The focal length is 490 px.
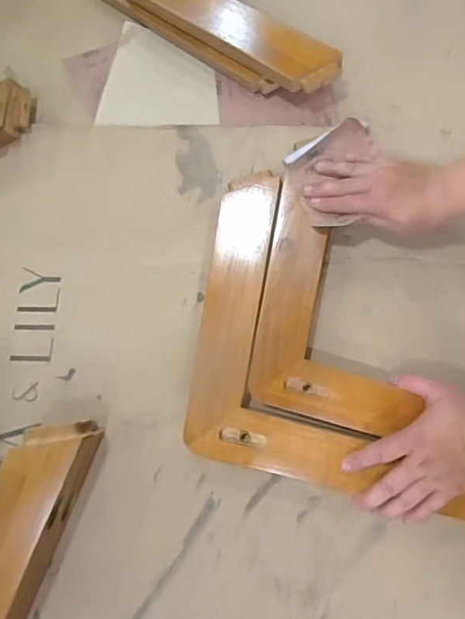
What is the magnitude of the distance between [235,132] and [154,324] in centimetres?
24.7

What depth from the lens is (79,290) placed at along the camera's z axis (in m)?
0.62

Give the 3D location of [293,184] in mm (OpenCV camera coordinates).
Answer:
(74, -149, 549)

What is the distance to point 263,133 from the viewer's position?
1.910 ft

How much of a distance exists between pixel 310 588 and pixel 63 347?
1.198 ft

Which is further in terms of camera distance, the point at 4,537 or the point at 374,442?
the point at 4,537

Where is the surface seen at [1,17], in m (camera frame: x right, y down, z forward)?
(-0.301, -0.398, 0.670)

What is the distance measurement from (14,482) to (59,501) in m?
0.05

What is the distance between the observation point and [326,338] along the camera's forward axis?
55.7cm

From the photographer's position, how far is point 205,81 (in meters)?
0.61

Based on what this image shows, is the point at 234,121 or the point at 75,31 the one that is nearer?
the point at 234,121

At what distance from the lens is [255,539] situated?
0.56m

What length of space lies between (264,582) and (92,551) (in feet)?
0.59

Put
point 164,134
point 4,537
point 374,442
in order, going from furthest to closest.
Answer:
point 164,134
point 4,537
point 374,442

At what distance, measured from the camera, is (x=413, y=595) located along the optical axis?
20.97 inches

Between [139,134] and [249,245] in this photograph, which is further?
[139,134]

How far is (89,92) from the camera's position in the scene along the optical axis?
643mm

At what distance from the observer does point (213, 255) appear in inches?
22.57

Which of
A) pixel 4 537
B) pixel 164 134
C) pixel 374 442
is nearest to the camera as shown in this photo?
pixel 374 442

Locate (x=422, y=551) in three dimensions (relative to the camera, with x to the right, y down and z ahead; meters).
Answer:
(0.203, 0.243, 0.532)

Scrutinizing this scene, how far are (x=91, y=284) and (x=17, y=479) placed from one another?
202mm

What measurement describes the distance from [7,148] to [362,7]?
19.68 inches

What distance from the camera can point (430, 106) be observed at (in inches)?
22.23
